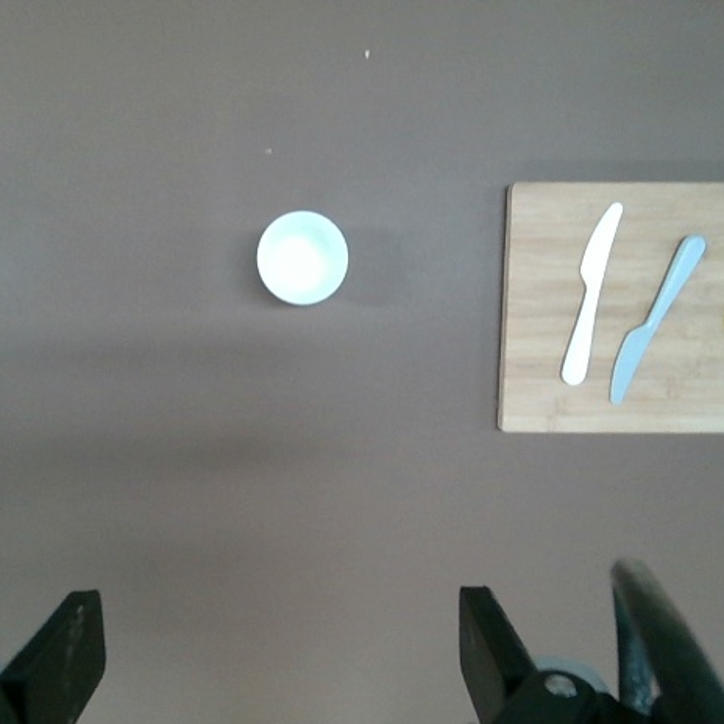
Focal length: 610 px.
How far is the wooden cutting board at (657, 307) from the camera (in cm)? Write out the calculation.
Actual size ≈ 23.8 cm
Edges: (657, 183), (657, 431)
Apparent size = 431 - 183 = 248 px
Depth = focal length × actual size / apparent size = 610 × 23.8 / 248 = 58.5 cm
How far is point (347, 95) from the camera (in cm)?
56.3
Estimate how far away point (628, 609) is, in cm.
11.1
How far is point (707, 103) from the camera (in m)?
0.559
